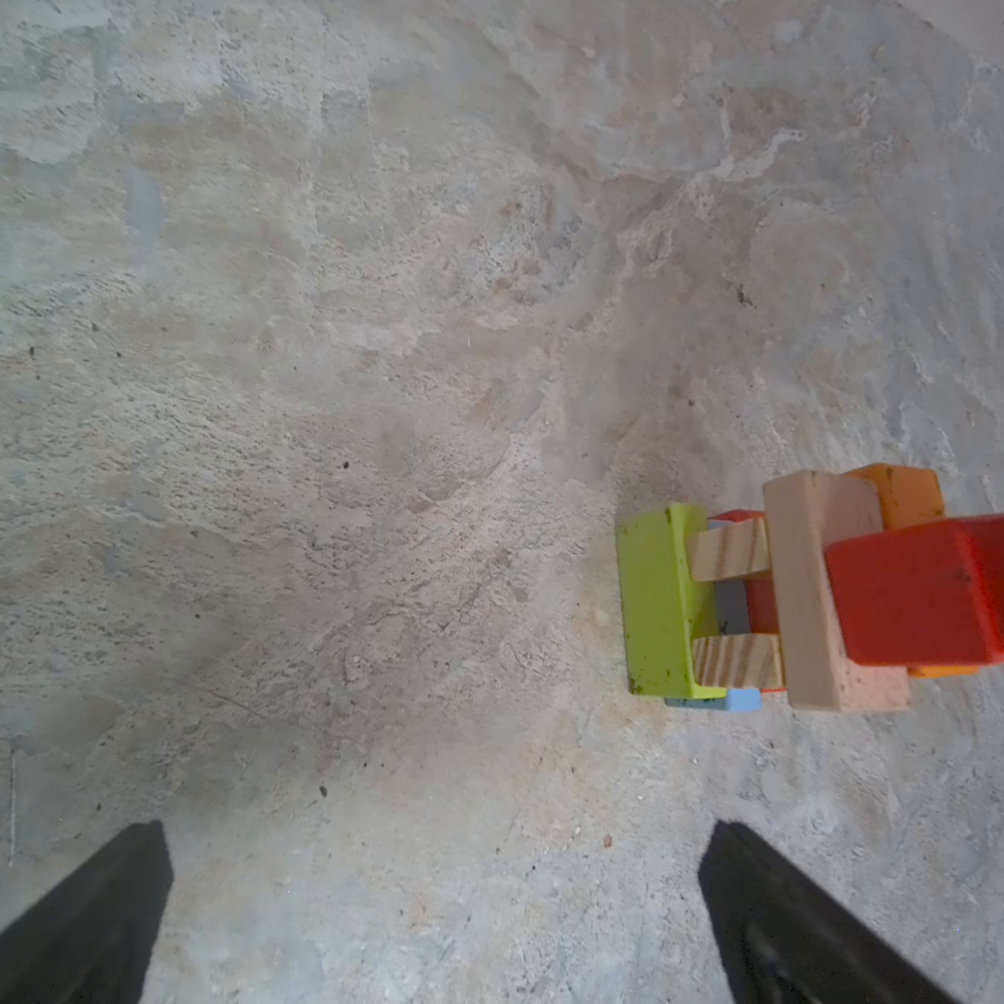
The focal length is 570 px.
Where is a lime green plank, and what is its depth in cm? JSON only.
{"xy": [666, 602], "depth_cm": 19.4}
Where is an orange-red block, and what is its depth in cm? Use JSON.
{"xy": [941, 594], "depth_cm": 12.7}
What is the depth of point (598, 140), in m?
0.263
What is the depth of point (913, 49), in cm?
40.5
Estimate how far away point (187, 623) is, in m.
0.159
